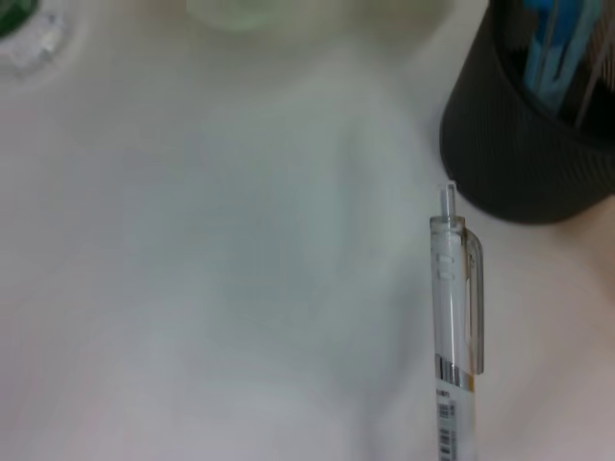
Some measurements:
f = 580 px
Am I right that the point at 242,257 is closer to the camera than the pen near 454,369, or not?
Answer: no
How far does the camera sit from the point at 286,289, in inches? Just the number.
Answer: 10.4
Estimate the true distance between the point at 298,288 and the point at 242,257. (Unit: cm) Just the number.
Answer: 3.0
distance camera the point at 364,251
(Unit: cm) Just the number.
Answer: 26.4
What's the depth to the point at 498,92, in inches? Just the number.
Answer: 7.1
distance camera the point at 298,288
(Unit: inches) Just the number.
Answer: 10.3
